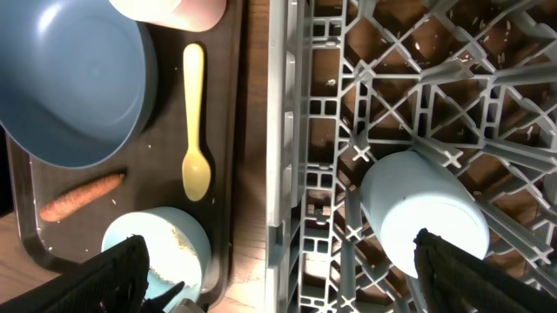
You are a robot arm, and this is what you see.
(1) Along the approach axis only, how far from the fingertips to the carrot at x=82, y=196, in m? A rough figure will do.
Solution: 0.20 metres from the fingertips.
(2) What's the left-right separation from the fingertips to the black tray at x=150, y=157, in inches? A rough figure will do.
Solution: 6 inches left, more or less.
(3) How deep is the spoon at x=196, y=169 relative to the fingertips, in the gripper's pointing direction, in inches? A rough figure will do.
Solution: About 8 inches, forward only.
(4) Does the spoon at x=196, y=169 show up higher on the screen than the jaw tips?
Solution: Yep.
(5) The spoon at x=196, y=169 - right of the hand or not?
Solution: nope
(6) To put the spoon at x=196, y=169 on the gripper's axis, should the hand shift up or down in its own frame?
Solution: To aim directly at the spoon at x=196, y=169, the end effector must shift, in its own frame, down.
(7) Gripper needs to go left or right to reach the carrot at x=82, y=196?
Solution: The answer is left.
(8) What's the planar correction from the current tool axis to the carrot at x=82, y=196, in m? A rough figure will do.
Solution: Move the gripper 0.23 metres left and 0.11 metres down.
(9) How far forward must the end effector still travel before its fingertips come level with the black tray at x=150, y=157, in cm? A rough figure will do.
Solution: Around 22 centimetres forward.
